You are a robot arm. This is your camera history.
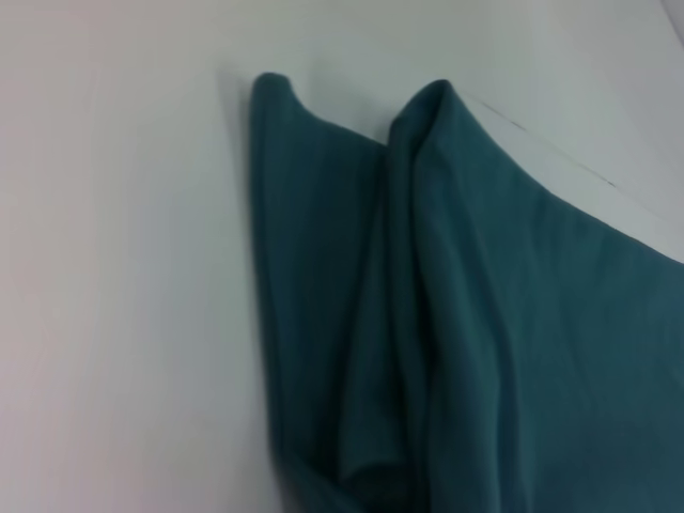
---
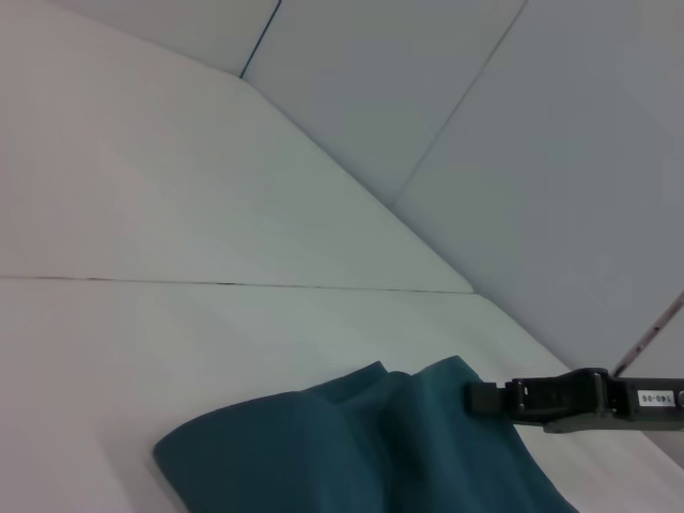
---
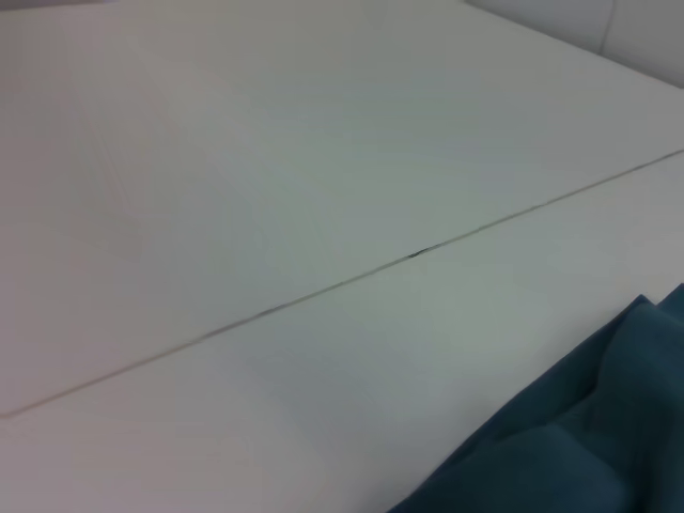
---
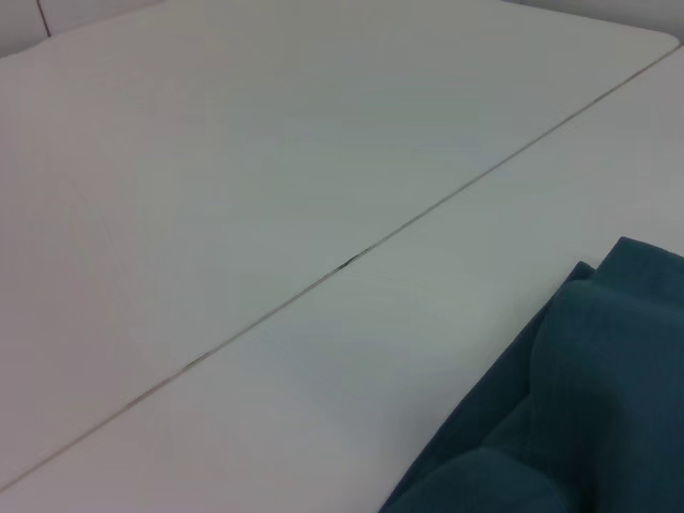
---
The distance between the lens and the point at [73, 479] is 28.0 centimeters.
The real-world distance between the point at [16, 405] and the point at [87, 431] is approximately 4.4 centimeters.
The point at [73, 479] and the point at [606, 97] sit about 48.0 centimeters from each other.
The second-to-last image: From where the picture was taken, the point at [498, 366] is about 33.1 centimeters away.
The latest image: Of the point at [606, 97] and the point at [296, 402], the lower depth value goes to the point at [296, 402].
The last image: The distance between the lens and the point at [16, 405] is 31.7 centimeters.
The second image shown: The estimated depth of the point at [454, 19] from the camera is 91.9 centimeters.
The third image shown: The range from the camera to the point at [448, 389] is 31.5 centimeters.
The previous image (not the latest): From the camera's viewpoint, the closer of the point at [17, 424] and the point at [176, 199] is the point at [17, 424].
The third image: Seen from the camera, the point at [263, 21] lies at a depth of 76.8 centimeters.
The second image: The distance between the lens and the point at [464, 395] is 42.5 centimeters.
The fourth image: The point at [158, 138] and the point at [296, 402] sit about 31.9 centimeters from each other.
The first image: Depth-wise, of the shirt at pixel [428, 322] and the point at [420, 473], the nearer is the point at [420, 473].
